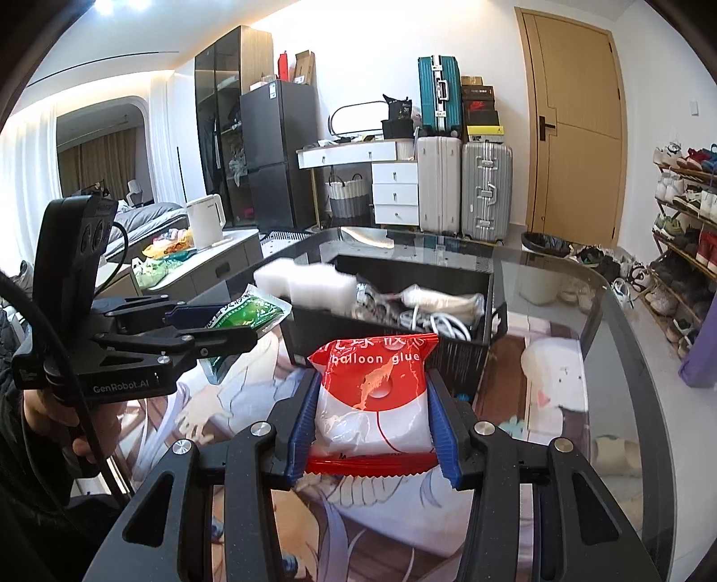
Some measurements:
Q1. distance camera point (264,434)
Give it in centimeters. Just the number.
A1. 7.2

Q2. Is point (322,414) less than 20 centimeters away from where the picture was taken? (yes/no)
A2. Yes

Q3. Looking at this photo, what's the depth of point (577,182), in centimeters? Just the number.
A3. 163.0

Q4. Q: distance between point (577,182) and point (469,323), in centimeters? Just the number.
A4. 240.0

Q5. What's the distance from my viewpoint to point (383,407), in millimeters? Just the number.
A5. 101

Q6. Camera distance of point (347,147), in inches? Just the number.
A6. 70.8

